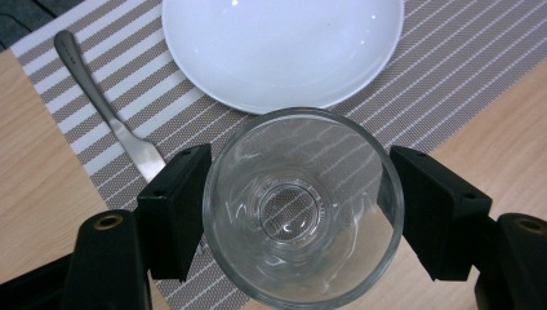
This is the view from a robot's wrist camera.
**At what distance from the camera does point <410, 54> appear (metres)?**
Roughly 0.235 metres

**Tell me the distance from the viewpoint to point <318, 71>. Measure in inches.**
Roughly 8.9 inches

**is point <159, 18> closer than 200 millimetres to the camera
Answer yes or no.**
No

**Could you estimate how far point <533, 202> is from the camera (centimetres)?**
Roughly 20.8 centimetres

